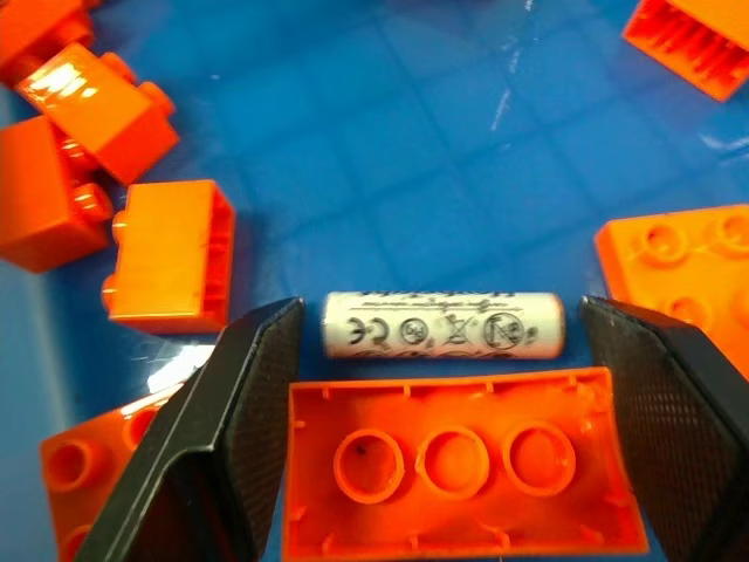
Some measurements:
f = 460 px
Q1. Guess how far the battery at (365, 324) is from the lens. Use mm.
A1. Somewhere near 99 mm.

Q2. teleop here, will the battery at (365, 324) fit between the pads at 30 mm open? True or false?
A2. true

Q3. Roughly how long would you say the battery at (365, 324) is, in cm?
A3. Around 5.2 cm long.

